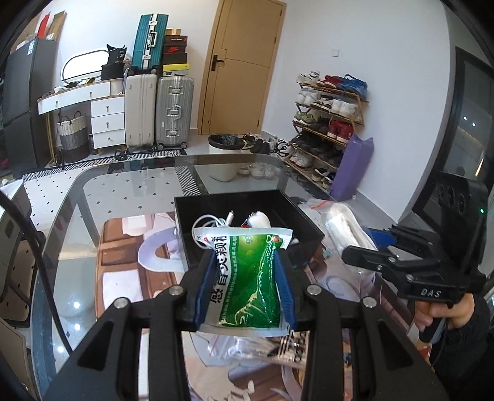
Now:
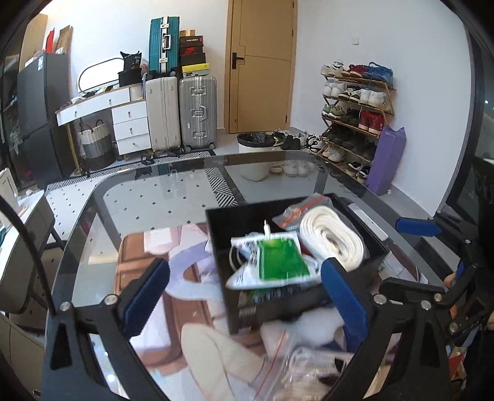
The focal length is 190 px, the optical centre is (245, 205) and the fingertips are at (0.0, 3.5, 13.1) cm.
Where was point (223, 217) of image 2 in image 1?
[189, 206]
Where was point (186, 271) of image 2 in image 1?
[158, 250]
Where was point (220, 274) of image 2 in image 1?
[186, 252]
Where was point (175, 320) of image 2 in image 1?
[148, 287]
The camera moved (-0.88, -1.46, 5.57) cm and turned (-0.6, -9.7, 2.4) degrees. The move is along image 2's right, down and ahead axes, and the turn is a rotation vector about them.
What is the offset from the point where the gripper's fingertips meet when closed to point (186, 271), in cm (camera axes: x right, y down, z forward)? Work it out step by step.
Match in image 1: (158, 250)
Lens distortion: small
Without the rotation = (158, 250) rotated by (0.6, 9.7, -2.4) degrees = (196, 248)
Parallax in y = 248 - 271 = -23 px
Pixels from centre = 248 - 205 = 43 px
Depth = (focal length × move down - pixels from centre × move ahead) / parallax = (190 × (-1.46) - 43 × 5.57) / (-23) = (-277.4 - 239.51) / (-23) = -516.91 / (-23) = 22.5 cm
Right of the camera ≈ -7.6 cm
Down from the camera ≈ 8.6 cm
Offset = (right, down, depth) - fingertips = (-7.6, 8.6, 22.5) - (0.0, 3.5, 13.1) = (-7.6, 5.1, 9.4) cm
Would closing now pinch that exact spot? no
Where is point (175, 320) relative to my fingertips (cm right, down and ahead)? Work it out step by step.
Match in image 1: (148, 287)
Lens distortion: too large to triangulate
Estimated depth ≈ 16.3 cm
Right of the camera ≈ -7.4 cm
Down from the camera ≈ 12.2 cm
Offset = (right, down, depth) - fingertips = (-7.4, 12.2, 16.3) - (0.0, 3.5, 13.1) = (-7.4, 8.7, 3.2) cm
Would closing now pinch that exact spot? no
